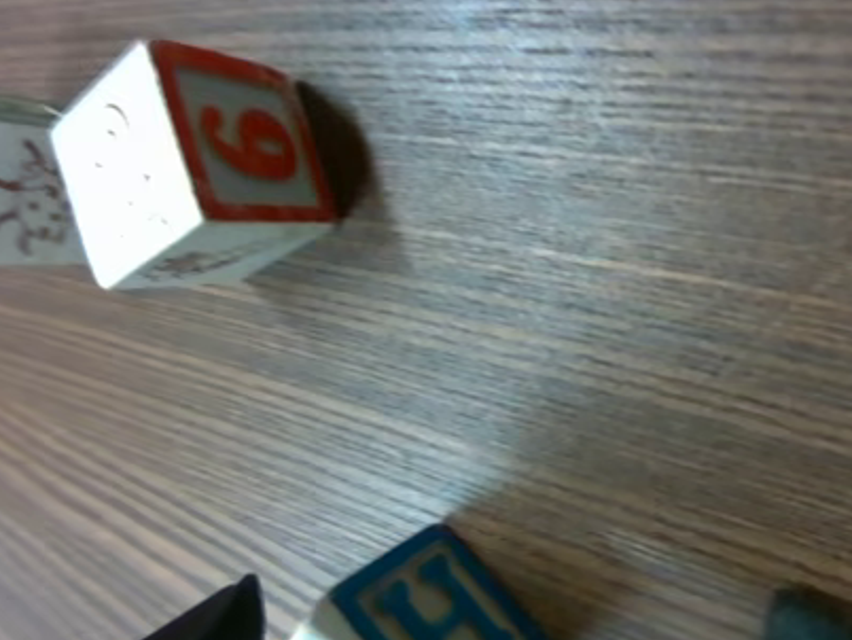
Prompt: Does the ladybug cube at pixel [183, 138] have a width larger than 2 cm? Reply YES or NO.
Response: YES

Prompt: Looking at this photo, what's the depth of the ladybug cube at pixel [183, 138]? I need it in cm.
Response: 10.1 cm

